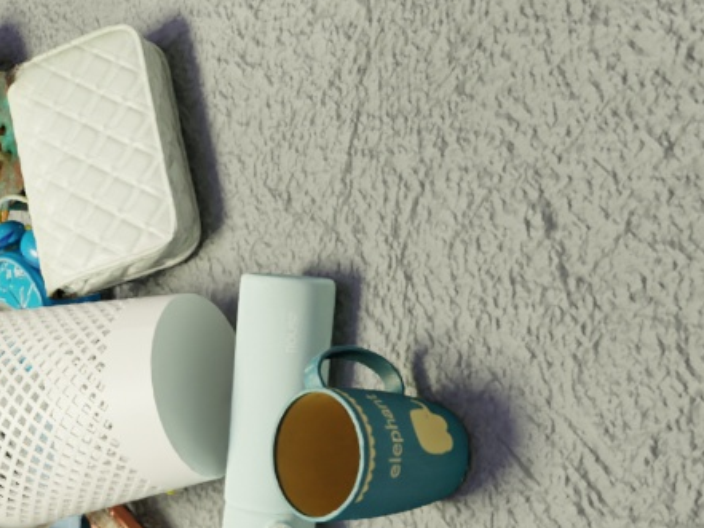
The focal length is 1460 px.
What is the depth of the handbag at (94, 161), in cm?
114.9
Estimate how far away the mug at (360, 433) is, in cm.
91.2
